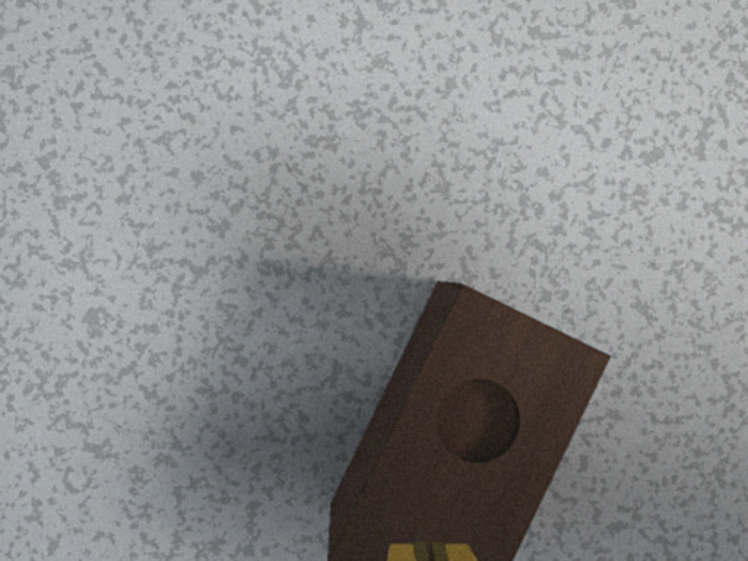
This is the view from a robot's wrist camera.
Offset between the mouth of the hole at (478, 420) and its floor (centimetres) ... 0.5
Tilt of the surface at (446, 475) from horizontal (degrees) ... 0
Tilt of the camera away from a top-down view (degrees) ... 3
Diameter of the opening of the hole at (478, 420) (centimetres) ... 2.0
